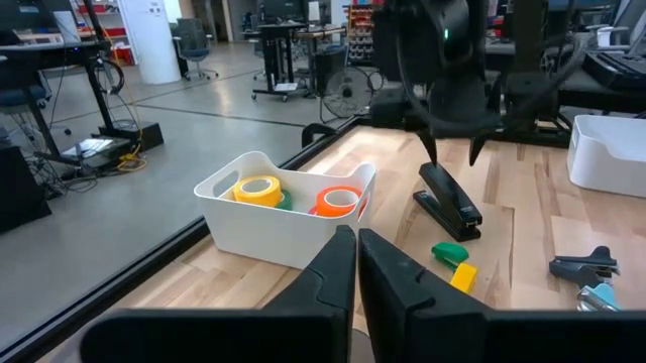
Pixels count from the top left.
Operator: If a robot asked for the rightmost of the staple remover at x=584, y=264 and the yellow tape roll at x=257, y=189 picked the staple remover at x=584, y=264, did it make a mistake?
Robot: No.
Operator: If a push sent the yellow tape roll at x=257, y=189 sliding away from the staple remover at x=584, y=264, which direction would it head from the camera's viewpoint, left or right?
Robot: Left.
